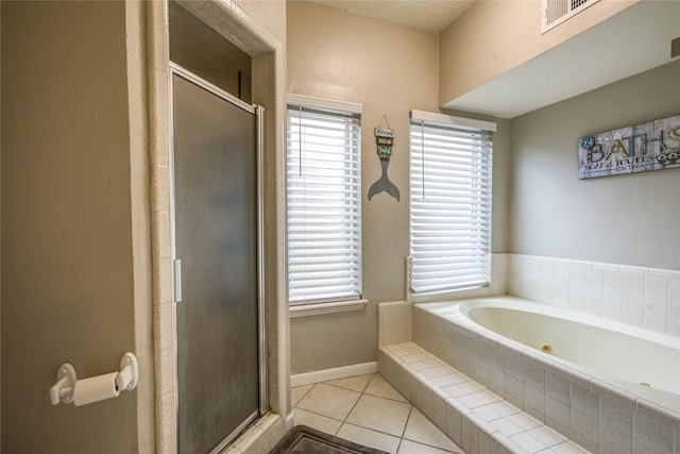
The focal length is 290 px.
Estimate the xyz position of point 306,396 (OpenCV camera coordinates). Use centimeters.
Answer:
(-23, 117, 204)

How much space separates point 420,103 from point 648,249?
1.81 m

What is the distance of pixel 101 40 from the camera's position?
2.67ft

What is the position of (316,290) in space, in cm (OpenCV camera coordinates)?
(-18, 47, 218)

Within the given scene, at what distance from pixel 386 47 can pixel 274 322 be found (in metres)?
2.19

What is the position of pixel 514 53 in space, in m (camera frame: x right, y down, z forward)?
(1.07, -1.06, 1.79)

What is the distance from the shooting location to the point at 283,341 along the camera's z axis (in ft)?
5.08

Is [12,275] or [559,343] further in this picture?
[559,343]

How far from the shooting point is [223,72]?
1964mm

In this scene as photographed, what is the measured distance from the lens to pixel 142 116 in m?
0.89

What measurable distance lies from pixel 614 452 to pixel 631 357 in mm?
909

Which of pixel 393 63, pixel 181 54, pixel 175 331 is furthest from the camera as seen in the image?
pixel 393 63

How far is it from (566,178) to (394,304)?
5.46 ft

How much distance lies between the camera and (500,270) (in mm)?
2734

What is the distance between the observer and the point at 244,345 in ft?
4.66

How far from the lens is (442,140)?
8.27 ft

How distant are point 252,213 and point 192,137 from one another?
0.45 meters

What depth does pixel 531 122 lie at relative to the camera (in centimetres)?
253

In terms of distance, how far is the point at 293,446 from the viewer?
1.55 metres

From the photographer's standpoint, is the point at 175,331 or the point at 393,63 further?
the point at 393,63

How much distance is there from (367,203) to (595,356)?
5.98ft

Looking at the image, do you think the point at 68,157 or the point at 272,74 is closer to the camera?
the point at 68,157

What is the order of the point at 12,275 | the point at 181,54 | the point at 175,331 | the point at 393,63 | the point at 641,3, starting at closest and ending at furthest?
the point at 12,275 → the point at 175,331 → the point at 641,3 → the point at 181,54 → the point at 393,63
